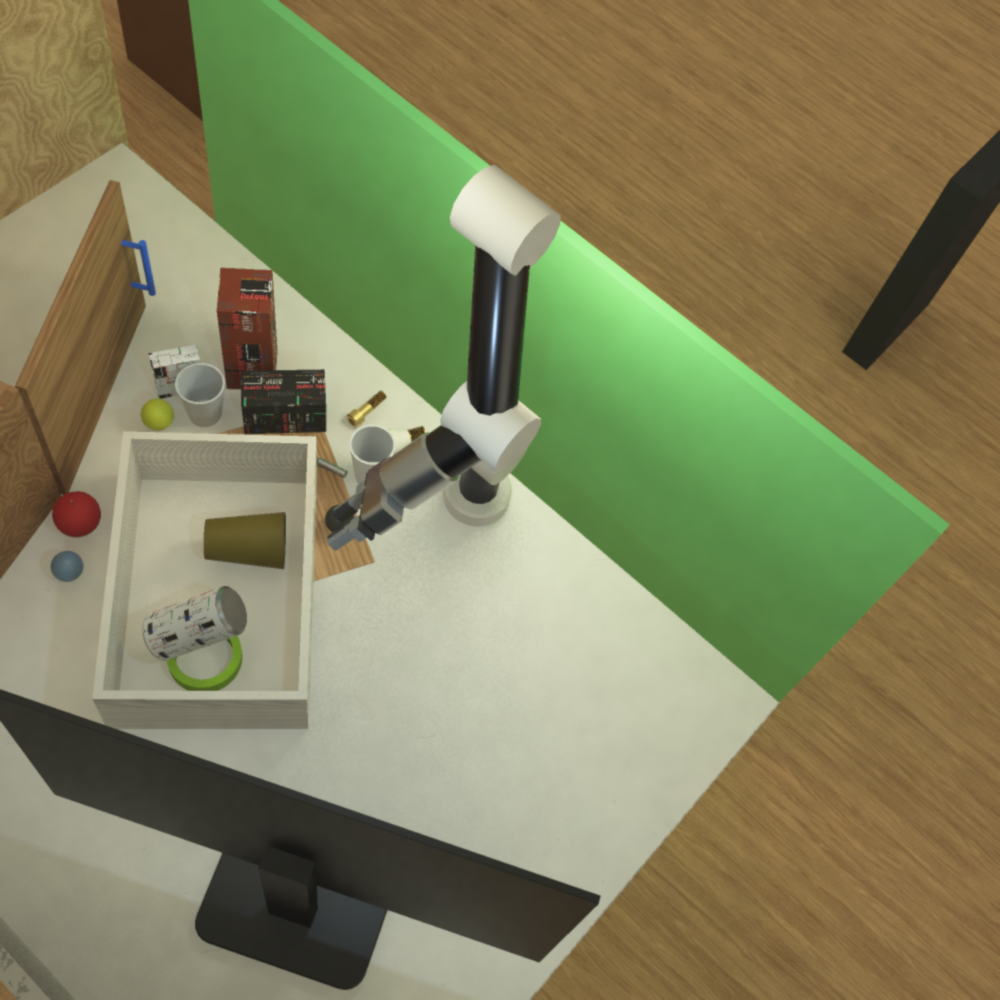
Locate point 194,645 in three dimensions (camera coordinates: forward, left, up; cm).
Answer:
(163.4, 39.2, -18.7)

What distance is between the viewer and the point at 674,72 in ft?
10.49

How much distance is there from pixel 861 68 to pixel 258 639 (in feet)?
7.82

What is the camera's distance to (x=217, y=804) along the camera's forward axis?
1.26 metres

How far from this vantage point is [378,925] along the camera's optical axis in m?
1.58

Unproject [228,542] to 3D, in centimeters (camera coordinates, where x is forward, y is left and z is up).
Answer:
(172.9, 36.9, -5.8)

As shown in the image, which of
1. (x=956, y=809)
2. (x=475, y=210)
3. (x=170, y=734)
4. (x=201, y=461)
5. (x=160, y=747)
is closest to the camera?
(x=160, y=747)

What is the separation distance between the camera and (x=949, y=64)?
131.18 inches

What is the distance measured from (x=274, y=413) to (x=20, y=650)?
47.5 cm

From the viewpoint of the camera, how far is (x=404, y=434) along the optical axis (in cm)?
188.2

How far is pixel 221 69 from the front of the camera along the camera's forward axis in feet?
6.94

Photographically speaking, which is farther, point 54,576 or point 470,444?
point 54,576

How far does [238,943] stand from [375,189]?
3.746ft

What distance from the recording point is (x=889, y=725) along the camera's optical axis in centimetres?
244.7

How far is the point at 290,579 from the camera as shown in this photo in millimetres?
1787

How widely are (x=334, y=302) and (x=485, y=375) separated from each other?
112.0cm

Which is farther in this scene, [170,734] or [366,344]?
[366,344]

